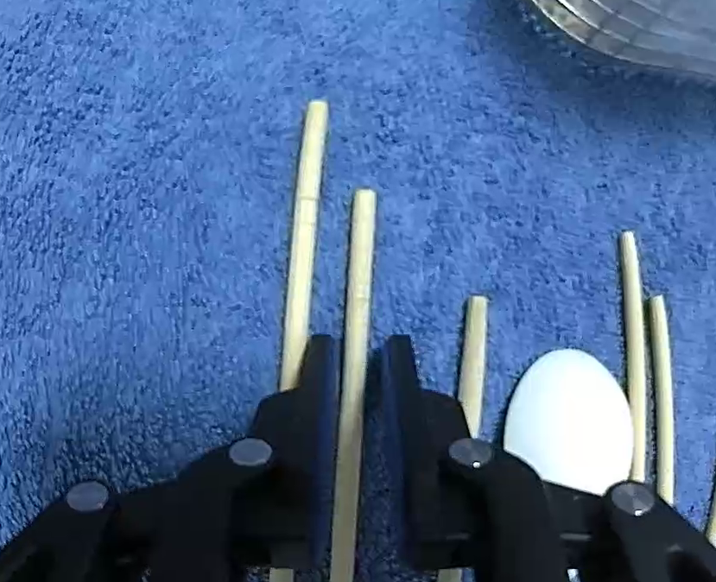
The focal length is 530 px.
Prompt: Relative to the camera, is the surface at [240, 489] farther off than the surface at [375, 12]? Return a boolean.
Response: False

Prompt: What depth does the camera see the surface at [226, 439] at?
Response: I'd say 13.5 centimeters.

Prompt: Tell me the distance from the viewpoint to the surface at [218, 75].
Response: About 14.7 centimeters from the camera.

